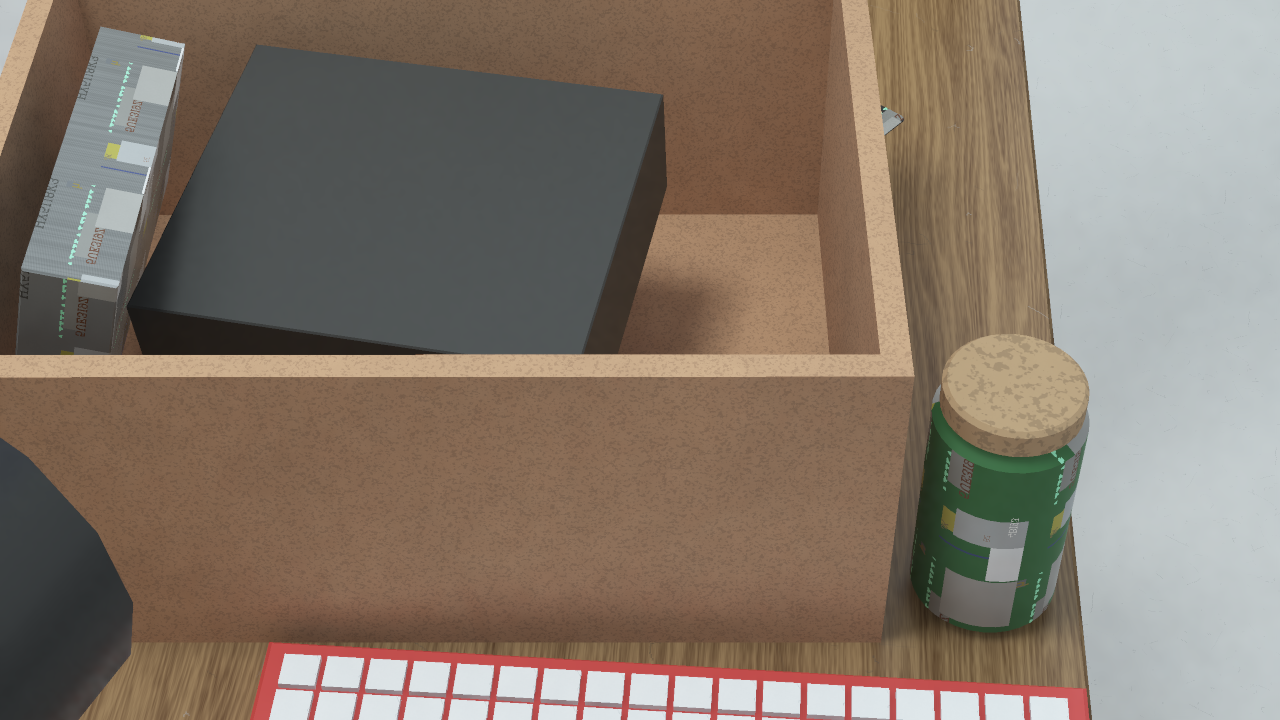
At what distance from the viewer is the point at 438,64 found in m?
1.074

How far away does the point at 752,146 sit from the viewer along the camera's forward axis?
1.112 meters

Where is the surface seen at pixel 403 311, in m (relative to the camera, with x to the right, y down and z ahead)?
(-0.102, -0.021, 0.907)

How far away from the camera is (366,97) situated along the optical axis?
39.14 inches

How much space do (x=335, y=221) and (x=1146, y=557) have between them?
1.328 m

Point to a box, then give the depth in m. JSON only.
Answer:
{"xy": [407, 215], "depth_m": 0.943}

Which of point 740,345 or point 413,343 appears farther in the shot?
point 740,345

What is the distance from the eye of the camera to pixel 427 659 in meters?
0.921

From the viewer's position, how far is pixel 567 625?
93.6 cm

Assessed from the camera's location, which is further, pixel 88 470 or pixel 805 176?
pixel 805 176

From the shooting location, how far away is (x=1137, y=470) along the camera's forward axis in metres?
2.161

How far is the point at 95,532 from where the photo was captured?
0.446 m

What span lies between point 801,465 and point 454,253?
185 millimetres

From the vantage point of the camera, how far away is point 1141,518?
211.6 centimetres

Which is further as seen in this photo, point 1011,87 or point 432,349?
point 1011,87

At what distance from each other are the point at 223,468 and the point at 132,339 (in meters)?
0.240

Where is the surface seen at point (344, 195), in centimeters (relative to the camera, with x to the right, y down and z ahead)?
(-13.4, -7.4, 95.3)

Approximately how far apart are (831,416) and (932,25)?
1.629 feet
